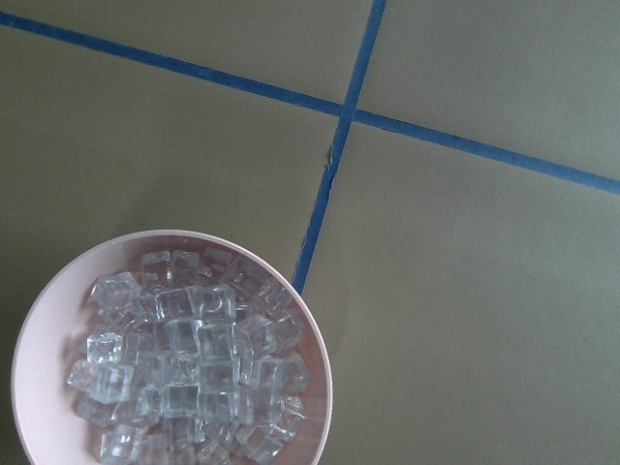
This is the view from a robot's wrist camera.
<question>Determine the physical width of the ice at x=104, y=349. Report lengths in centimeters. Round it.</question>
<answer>2cm.</answer>
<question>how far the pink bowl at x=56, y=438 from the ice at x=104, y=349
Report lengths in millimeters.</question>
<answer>65mm.</answer>
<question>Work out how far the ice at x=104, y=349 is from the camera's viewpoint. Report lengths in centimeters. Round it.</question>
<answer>31cm.</answer>
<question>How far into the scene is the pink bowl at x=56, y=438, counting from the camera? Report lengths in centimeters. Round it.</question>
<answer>30cm.</answer>
